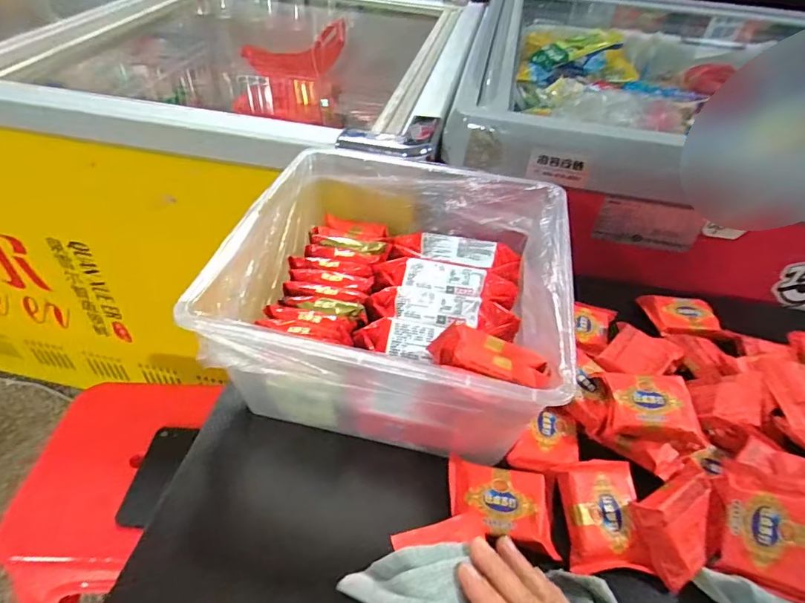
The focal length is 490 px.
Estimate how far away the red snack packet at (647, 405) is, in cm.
43.9
